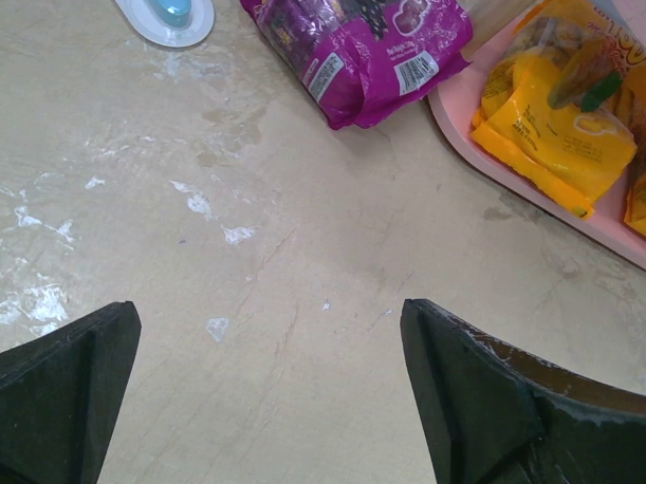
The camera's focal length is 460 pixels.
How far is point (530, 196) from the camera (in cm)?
42.0
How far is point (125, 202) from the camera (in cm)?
32.0
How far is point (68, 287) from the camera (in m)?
0.30
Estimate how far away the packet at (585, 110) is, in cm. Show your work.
Physical size ≈ 13.4 cm
Opposite edges: (506, 52), (636, 147)
Size in the image = √((636 − 506)² + (147 − 52)²) = 161 px
Distance = focal length × physical size ÷ size in the image = 460 × 13.4 ÷ 161 = 38.3 cm
